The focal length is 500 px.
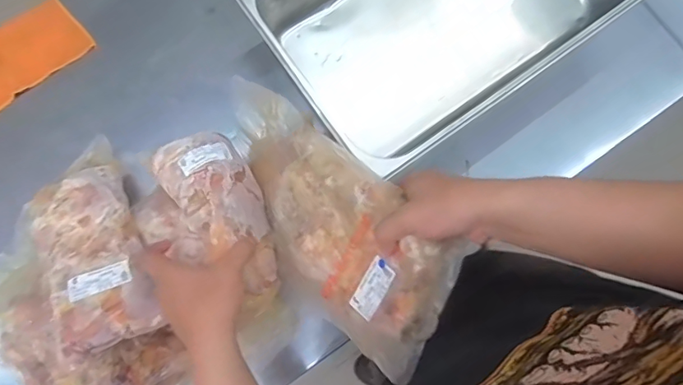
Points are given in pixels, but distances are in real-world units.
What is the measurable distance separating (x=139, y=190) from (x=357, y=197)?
1.344ft

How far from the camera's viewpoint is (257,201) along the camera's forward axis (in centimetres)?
63.7

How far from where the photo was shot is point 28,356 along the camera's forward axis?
630 mm

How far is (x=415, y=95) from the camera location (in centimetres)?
77.6

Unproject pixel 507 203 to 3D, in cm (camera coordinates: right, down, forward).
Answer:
(13.9, 0.9, 42.2)

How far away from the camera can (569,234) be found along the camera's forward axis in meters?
0.412

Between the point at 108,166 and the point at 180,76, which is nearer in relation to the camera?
the point at 108,166

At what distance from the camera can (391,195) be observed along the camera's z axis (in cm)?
49.8

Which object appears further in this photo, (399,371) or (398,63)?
(398,63)

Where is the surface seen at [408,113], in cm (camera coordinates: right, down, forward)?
(10.4, -12.5, 77.6)

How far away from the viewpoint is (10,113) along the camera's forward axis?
731 millimetres

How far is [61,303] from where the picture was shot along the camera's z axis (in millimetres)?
562

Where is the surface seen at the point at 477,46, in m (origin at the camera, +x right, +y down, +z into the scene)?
(0.218, -0.235, 0.797)

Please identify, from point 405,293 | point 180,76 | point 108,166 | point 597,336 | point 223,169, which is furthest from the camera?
point 180,76

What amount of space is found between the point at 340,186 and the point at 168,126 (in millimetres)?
376

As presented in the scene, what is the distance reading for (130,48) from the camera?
0.743m

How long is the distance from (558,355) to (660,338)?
0.080 meters

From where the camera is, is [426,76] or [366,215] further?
[426,76]

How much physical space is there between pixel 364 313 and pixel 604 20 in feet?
1.571

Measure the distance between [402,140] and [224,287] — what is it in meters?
0.390

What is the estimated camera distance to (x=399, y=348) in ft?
1.786

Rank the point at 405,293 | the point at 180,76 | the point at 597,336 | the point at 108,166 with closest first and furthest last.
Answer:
1. the point at 597,336
2. the point at 405,293
3. the point at 108,166
4. the point at 180,76

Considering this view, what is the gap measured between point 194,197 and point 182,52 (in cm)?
30.8
